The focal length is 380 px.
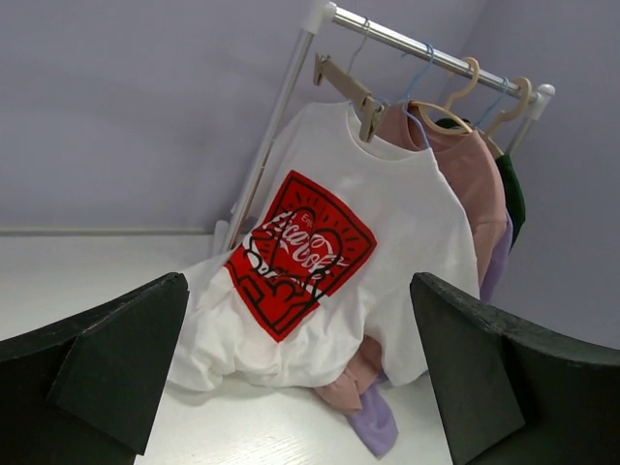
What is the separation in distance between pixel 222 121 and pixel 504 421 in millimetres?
761

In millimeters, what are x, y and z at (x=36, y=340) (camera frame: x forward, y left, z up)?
(82, 60, -22)

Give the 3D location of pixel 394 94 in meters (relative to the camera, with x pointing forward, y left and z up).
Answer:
(0.939, -0.204, 0.357)

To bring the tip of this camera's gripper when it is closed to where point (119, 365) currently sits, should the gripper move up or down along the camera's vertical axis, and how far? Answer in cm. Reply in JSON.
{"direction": "down", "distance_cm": 1.8}

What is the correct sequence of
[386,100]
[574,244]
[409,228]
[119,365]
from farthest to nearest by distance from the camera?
[386,100] → [574,244] → [409,228] → [119,365]

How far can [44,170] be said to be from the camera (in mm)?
640

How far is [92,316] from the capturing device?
9.8 centimetres

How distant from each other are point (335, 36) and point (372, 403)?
695 mm

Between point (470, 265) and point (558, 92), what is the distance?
1.594 feet

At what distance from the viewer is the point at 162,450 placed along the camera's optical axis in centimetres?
44.3

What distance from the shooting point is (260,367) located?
554 millimetres

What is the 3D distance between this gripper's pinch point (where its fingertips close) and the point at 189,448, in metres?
0.415

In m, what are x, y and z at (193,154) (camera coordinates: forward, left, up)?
(0.765, 0.242, 0.169)

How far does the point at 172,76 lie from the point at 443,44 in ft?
2.107

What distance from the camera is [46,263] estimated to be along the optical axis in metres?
0.611

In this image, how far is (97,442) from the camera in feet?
0.293

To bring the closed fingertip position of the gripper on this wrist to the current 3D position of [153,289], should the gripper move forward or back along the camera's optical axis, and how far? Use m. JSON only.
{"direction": "back", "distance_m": 0.027}

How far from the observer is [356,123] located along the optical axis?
666 mm

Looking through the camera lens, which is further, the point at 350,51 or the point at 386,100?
the point at 386,100

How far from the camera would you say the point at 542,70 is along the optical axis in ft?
2.600

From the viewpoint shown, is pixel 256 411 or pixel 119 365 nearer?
pixel 119 365

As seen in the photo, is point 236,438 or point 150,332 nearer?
point 150,332

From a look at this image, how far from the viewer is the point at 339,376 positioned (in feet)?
1.896

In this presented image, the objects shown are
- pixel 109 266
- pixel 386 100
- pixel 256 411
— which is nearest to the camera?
pixel 256 411

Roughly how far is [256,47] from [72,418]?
736 mm

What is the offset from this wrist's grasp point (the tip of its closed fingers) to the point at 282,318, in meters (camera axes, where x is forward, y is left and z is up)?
(0.477, 0.044, -0.116)

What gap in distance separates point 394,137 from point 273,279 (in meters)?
0.362
